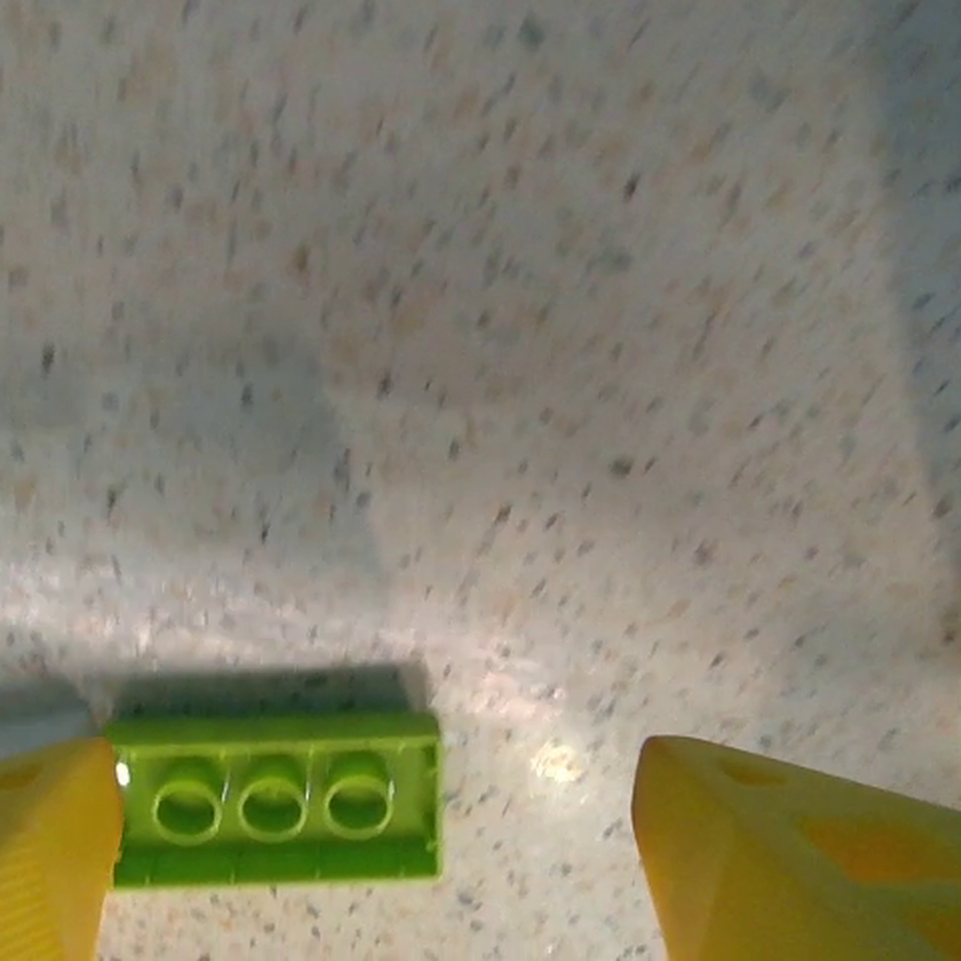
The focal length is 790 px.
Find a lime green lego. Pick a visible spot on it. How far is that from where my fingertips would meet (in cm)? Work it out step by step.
Where the fingertips would meet: pixel (377, 779), depth ≈ 9.3 cm
Lime green lego: pixel (311, 795), depth ≈ 14.9 cm
Ahead = object depth - fingertip depth = 14.9 - 9.3 = 5.6 cm
Right of the fingertips ≈ -1.2 cm
Down from the fingertips ≈ 2.4 cm
Distance = √(ahead² + right² + down²) = √(5.6² + (-1.2)² + 2.4²) = 6.2 cm
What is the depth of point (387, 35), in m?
0.12
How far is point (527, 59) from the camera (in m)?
0.13
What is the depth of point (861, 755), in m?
0.16
